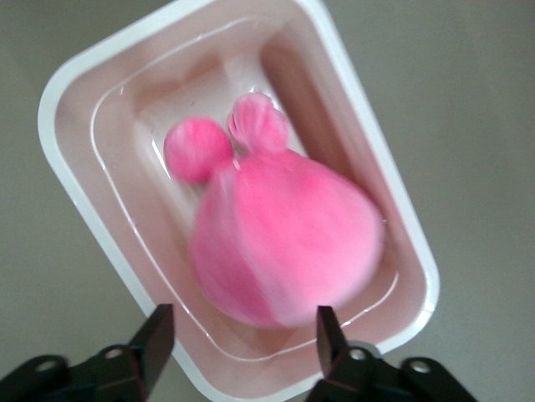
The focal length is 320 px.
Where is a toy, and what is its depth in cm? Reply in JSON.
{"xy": [287, 238], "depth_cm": 25.6}
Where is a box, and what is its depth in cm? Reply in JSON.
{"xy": [185, 62], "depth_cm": 33.1}
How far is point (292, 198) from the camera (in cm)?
26.0
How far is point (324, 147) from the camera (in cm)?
38.2
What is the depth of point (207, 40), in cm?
30.5
